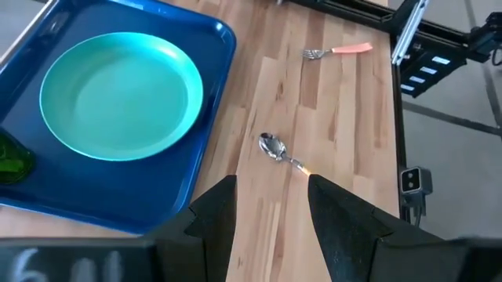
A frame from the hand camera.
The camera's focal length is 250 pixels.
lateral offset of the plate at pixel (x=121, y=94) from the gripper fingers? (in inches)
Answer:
The TCP must translate sideways to align with the plate at pixel (x=121, y=94), by 9.8 in left.
